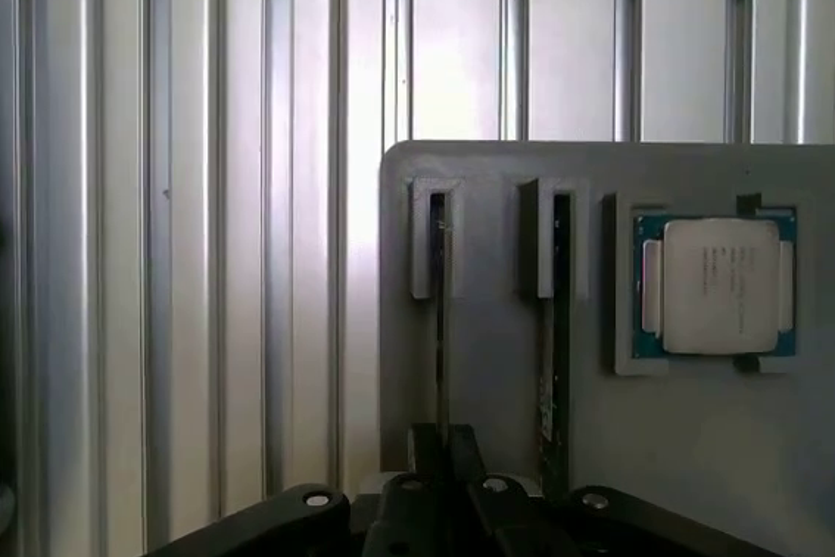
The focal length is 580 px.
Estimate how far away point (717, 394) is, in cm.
19.1
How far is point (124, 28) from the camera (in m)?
0.190
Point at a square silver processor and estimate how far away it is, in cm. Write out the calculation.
Location: (716, 273)
Edge pixels: (644, 286), (791, 286)
Span in pixels = 791 − 644 = 147 px
Real span ≈ 4.7 cm
Depth = focal length × real span / span in pixels = 580 × 4.7 / 147 = 18.5 cm
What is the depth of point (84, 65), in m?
0.189
